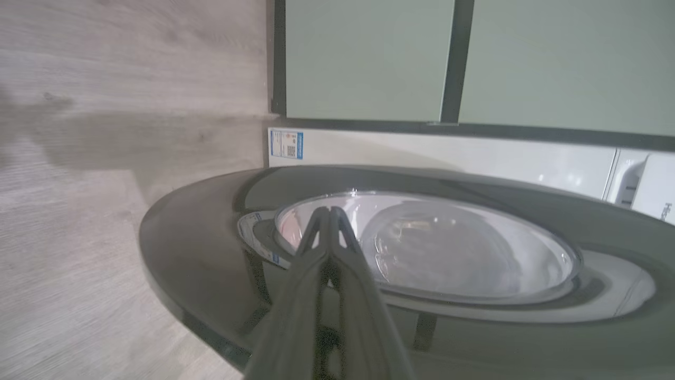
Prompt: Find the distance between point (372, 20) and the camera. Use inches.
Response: 18.7 in

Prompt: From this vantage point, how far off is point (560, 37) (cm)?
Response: 36.5 cm

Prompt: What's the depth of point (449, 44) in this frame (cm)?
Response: 44.4 cm

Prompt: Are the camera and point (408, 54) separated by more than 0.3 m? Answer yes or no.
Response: yes

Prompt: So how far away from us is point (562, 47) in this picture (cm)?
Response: 36.8 cm

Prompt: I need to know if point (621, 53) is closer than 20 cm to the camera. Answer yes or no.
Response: no

